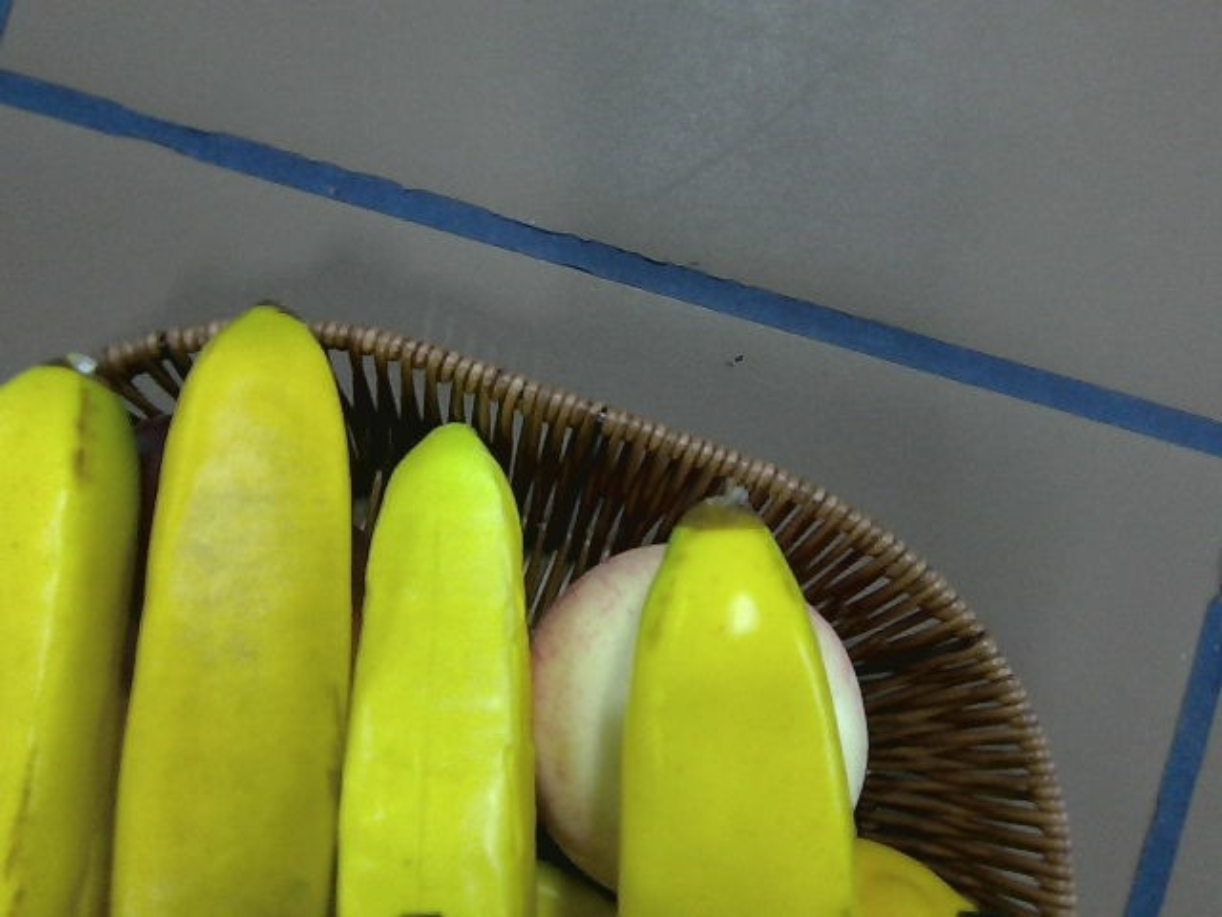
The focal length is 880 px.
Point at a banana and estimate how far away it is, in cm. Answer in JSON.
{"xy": [440, 763], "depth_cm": 16.2}
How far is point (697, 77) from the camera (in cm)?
26.2
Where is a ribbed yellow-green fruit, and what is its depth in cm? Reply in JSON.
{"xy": [239, 688], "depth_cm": 16.2}
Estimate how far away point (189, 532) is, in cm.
16.8
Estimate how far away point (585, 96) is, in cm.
26.2
